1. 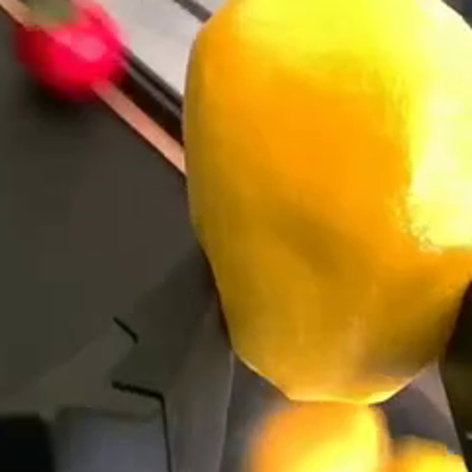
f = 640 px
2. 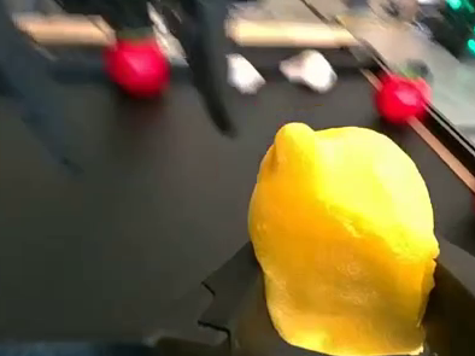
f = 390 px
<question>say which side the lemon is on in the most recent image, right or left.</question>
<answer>right</answer>
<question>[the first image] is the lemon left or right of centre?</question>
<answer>right</answer>
